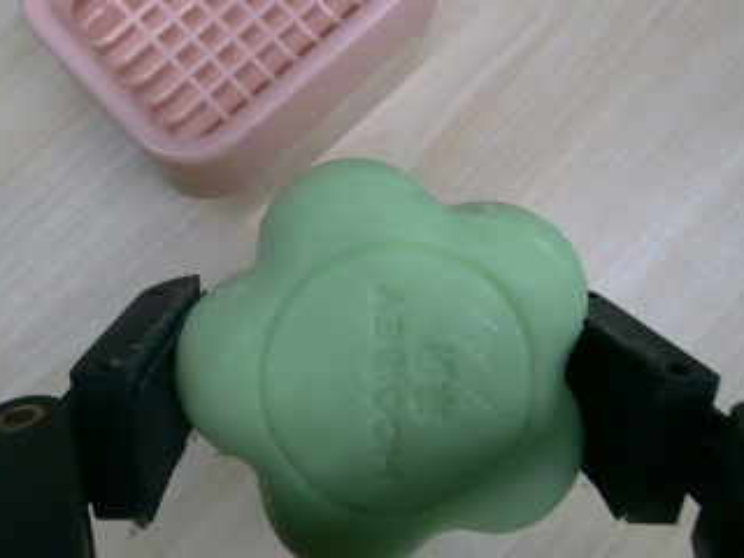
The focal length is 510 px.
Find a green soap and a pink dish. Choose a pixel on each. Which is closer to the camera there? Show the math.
Green soap: at (373, 354), depth ≈ 7.0 cm
Pink dish: at (217, 75), depth ≈ 16.4 cm
Depths: 7.0 < 16.4
Closer: green soap
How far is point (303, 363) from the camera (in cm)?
7.1
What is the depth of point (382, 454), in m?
0.072
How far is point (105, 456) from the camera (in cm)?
6.8
